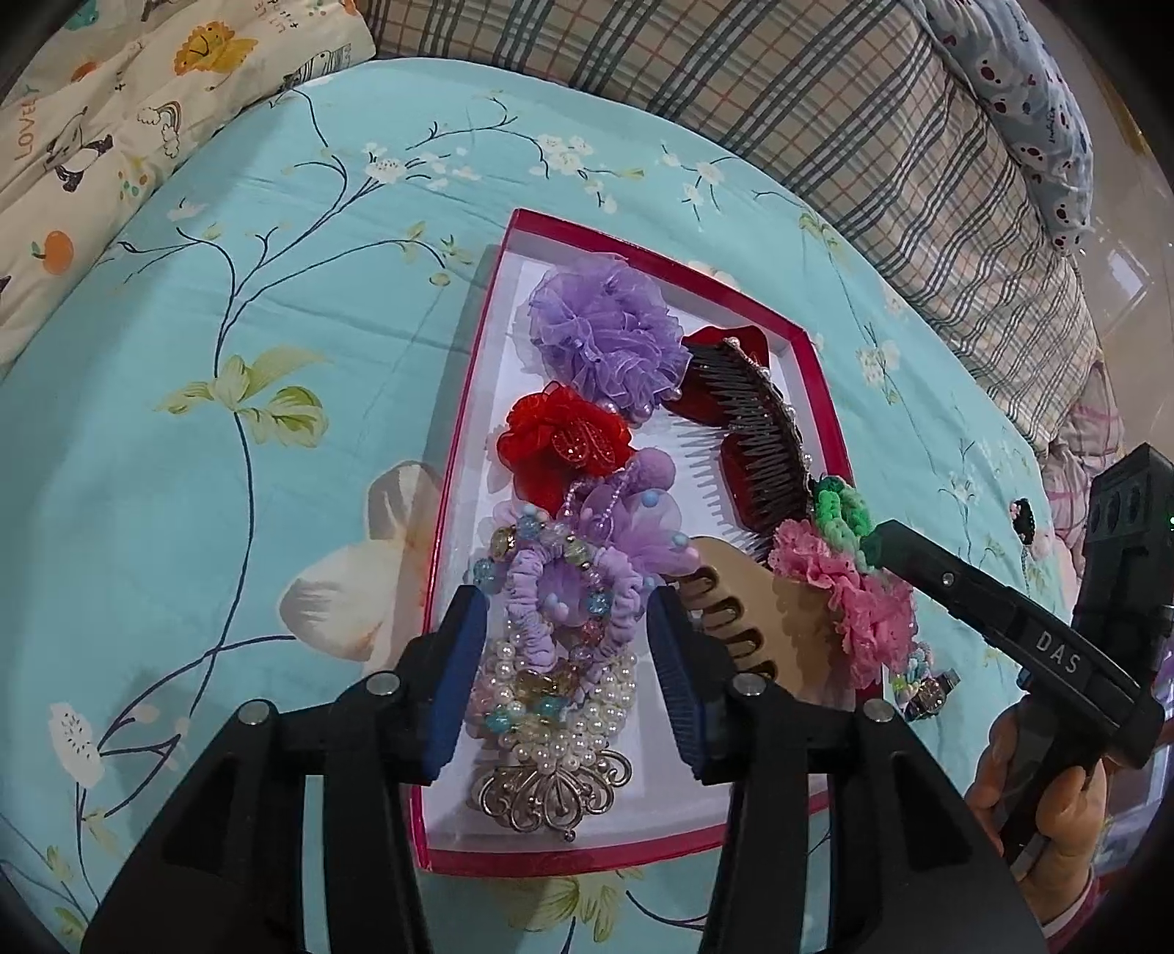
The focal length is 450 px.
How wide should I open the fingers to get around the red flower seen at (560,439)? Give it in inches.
1.7 in
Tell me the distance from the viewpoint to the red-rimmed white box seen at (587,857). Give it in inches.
4.3 in
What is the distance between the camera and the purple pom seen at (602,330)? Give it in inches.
7.5 in
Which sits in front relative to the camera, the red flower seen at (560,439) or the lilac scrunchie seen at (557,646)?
the lilac scrunchie
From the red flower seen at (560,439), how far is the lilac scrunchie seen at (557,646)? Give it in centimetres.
7.1 cm
